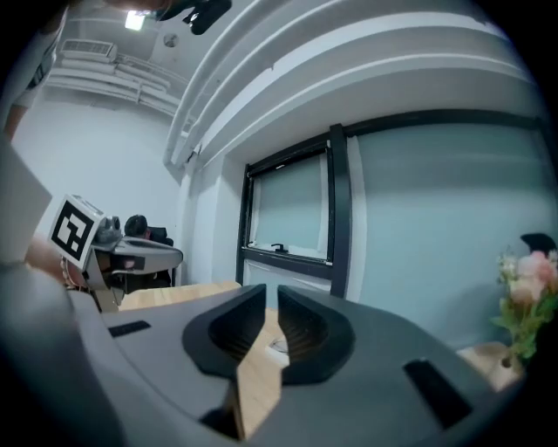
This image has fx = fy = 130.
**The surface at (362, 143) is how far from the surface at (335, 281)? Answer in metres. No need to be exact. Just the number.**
0.85

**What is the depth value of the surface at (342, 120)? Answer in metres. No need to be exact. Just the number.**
0.66

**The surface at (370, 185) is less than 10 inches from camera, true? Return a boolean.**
false

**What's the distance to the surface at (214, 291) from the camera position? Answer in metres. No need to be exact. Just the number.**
0.63

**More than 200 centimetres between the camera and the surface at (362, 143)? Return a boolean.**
false

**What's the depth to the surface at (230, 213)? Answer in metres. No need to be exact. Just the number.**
1.19

